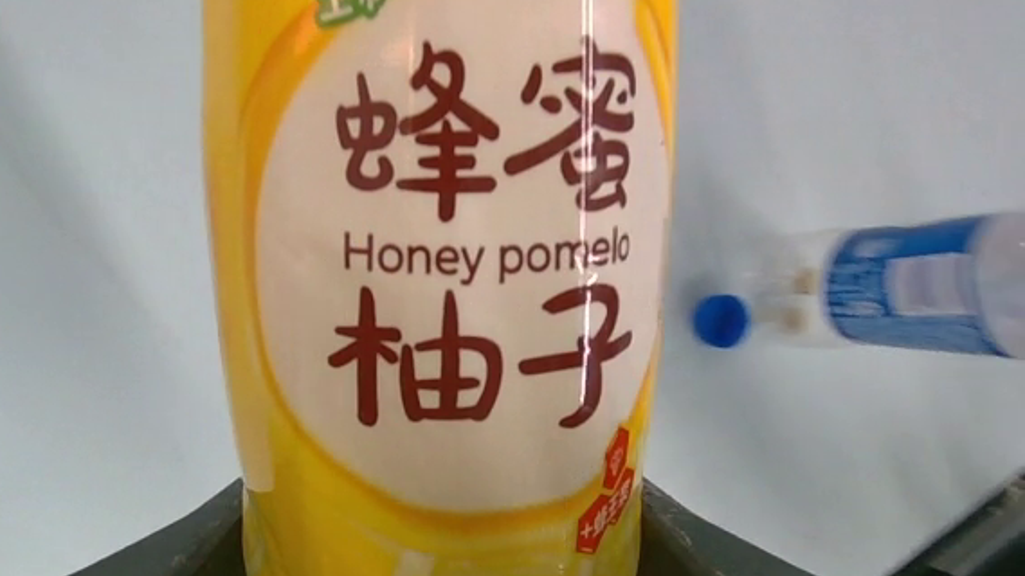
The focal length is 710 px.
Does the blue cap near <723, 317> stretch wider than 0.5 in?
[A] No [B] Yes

B

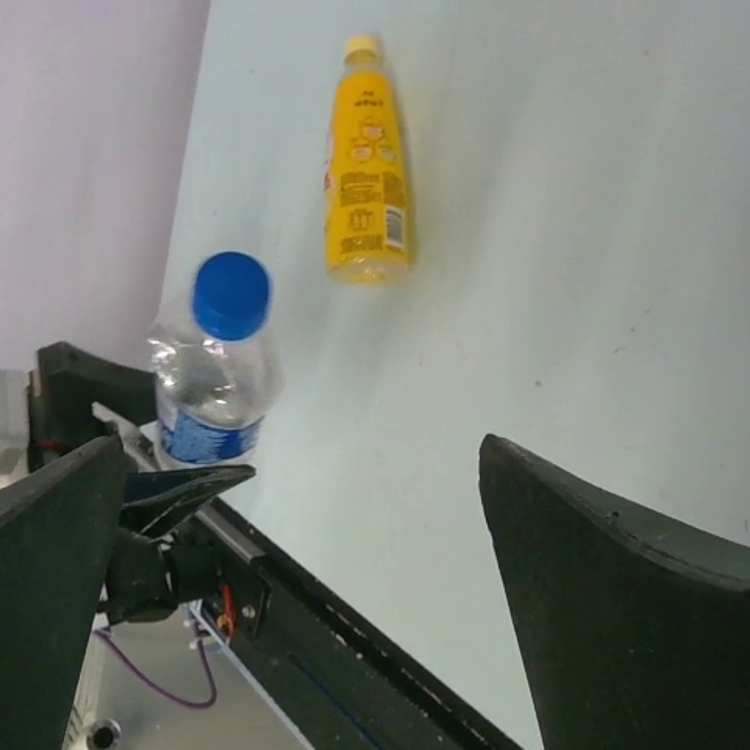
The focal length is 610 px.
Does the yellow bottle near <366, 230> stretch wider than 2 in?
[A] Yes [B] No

A

